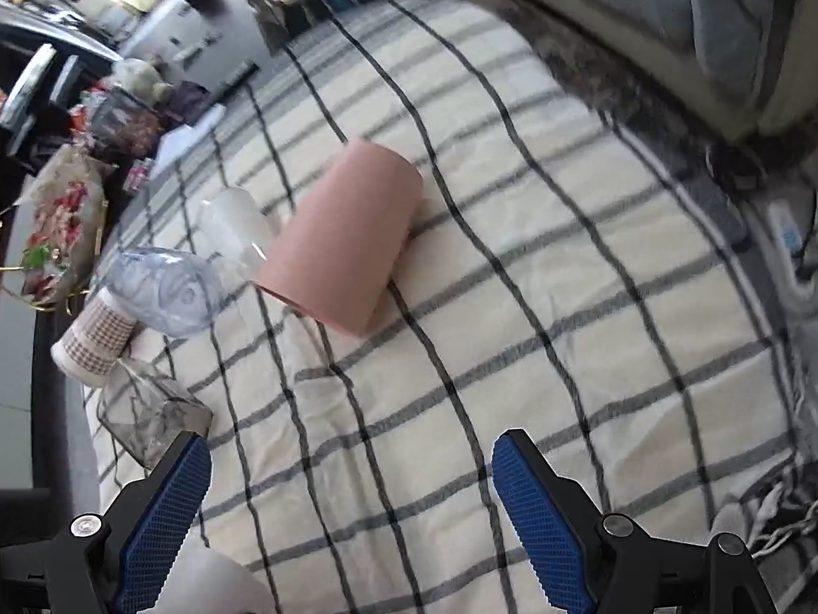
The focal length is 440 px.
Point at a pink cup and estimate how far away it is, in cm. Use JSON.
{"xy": [330, 260], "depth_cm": 22.7}
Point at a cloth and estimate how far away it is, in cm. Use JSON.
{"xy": [578, 296], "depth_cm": 20.9}
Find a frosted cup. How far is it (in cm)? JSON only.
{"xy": [232, 222], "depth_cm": 31.5}
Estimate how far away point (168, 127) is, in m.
0.718
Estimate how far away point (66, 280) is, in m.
0.606
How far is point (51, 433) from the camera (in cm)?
143.5
